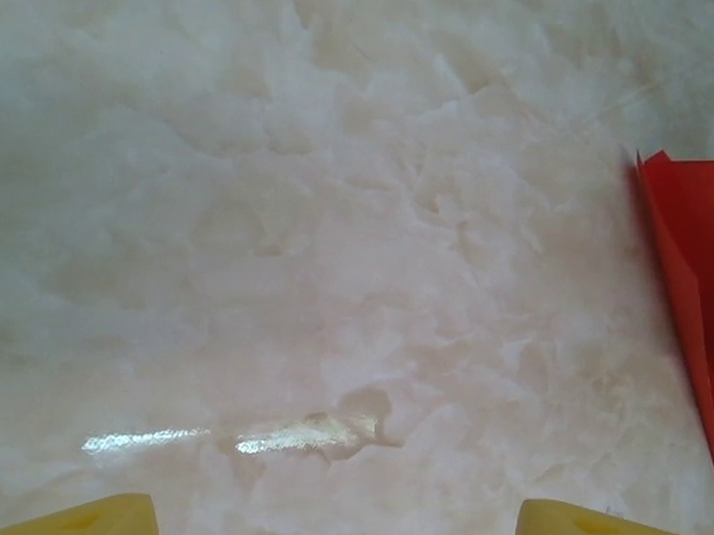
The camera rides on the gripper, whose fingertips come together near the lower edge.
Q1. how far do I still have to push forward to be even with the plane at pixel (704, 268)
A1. About 24.5 cm.

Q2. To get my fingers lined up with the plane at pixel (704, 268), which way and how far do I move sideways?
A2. 22.2 cm to the right.

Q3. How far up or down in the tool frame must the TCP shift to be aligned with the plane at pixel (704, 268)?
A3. 4.5 cm down.

